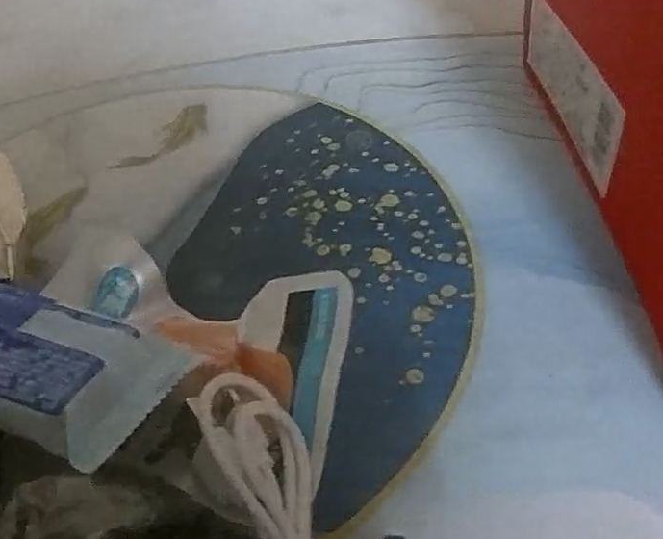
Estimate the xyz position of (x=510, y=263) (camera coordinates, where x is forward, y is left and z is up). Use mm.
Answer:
(234, -59, 3)

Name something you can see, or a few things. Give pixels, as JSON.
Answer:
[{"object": "white cable", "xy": [278, 477]}]

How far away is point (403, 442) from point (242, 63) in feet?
0.731

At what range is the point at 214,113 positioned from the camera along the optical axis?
0.310 metres

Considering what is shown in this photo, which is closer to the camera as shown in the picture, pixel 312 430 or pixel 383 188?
pixel 312 430

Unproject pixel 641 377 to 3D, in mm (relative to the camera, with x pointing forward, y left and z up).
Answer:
(198, -93, -30)

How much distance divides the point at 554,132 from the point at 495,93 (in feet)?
0.118

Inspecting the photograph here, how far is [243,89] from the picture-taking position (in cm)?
32.3

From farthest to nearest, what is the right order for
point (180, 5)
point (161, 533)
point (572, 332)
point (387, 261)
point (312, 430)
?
point (180, 5), point (387, 261), point (572, 332), point (312, 430), point (161, 533)

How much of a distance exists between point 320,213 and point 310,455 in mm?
110

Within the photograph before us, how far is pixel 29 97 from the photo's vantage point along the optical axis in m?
0.342

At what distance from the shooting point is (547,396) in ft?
0.644

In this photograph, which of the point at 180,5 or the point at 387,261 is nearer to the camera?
the point at 387,261

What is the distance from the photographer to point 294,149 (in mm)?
286

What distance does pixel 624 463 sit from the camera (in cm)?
17.9

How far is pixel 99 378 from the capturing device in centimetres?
16.2

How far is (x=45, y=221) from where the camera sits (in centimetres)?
26.7

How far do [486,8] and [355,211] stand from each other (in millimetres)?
191
